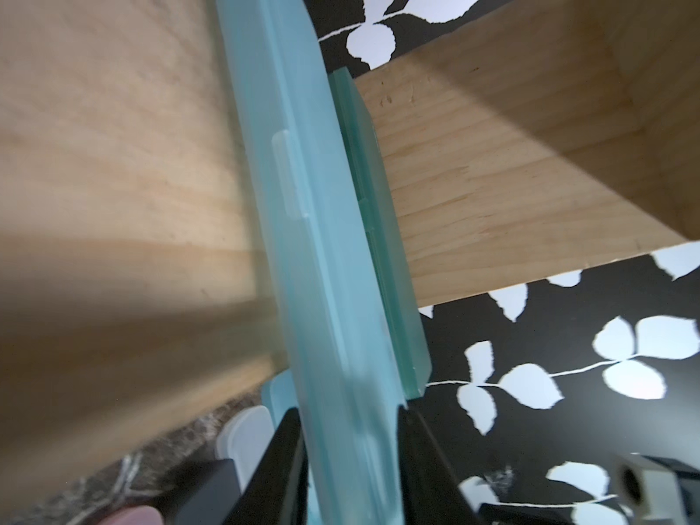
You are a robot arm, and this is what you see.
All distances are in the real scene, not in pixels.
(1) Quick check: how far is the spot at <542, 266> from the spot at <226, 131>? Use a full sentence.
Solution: Measured point to point, the spot at <542, 266> and the spot at <226, 131> are 215 millimeters apart.
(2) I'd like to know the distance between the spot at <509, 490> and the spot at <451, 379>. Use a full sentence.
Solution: The straight-line distance between the spot at <509, 490> and the spot at <451, 379> is 217 millimeters.
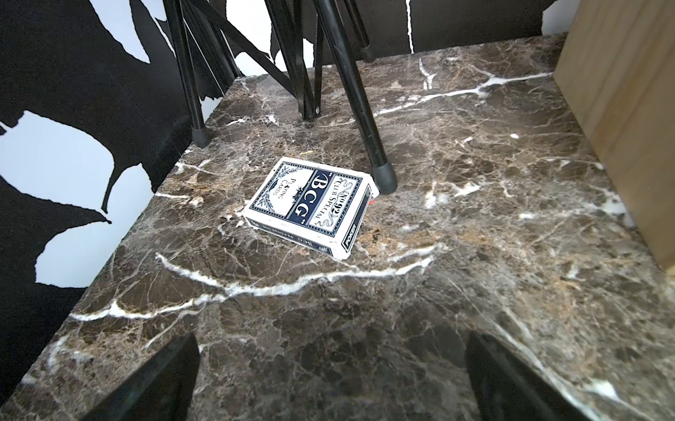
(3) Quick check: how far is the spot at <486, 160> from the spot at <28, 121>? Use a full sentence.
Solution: Measured point to point, the spot at <486, 160> and the spot at <28, 121> are 386 millimeters apart.
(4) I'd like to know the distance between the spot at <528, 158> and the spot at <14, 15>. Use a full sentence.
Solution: The straight-line distance between the spot at <528, 158> and the spot at <14, 15> is 432 millimeters.
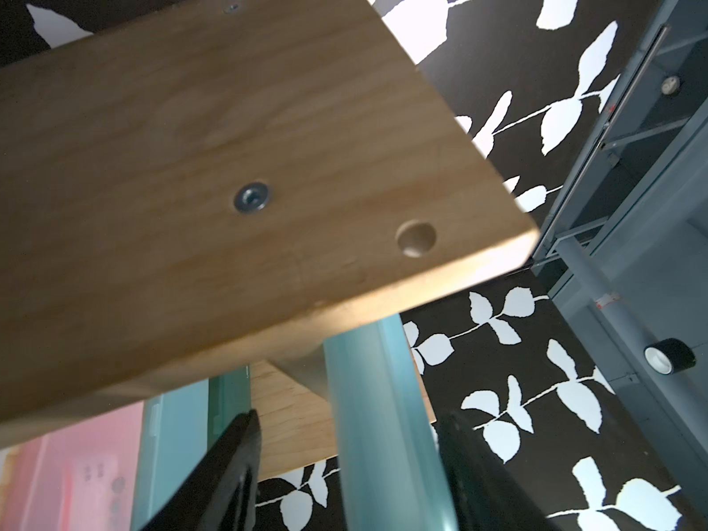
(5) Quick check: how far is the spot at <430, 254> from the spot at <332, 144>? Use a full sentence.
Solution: Measured point to point, the spot at <430, 254> and the spot at <332, 144> are 43 millimeters apart.
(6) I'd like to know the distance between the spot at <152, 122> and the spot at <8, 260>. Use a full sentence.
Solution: The straight-line distance between the spot at <152, 122> and the spot at <8, 260> is 59 millimeters.
